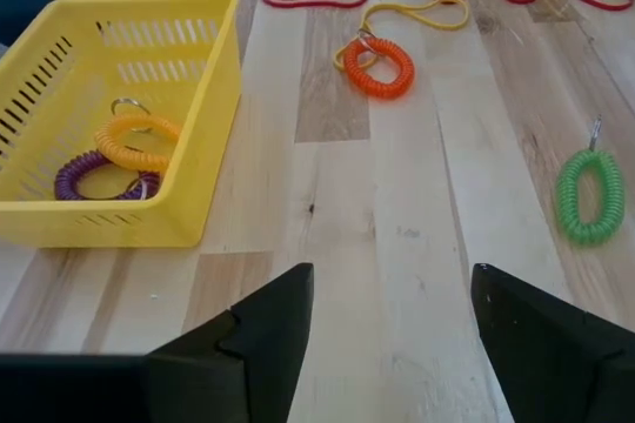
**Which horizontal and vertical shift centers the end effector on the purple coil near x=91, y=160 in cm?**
16.1 centimetres left, 0.8 centimetres up

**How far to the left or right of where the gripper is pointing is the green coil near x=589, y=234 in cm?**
10.4 centimetres right

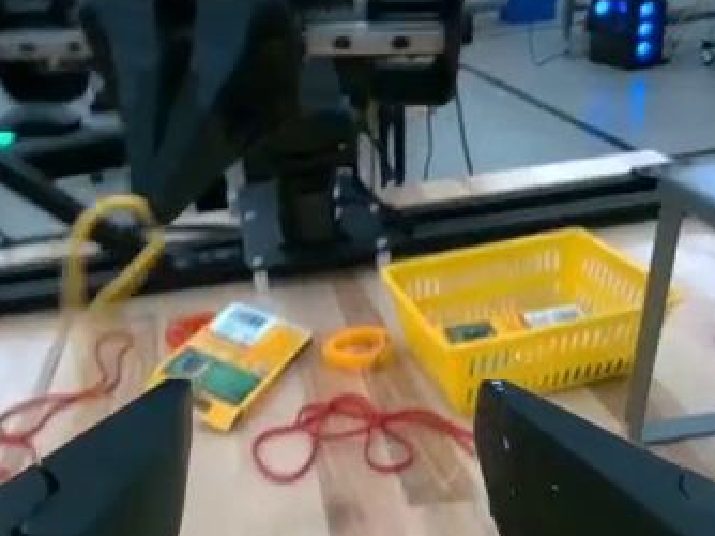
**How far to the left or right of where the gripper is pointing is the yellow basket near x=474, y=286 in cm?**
13.7 centimetres right

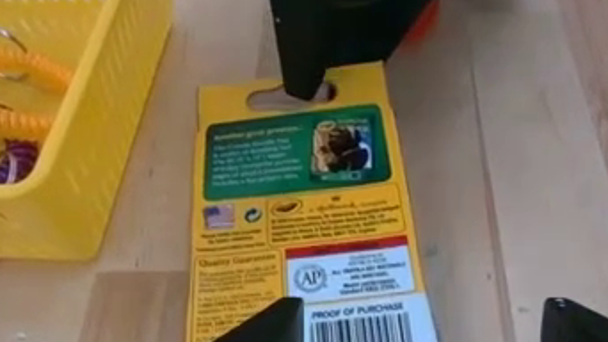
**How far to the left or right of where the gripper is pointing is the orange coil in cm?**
13.5 centimetres left

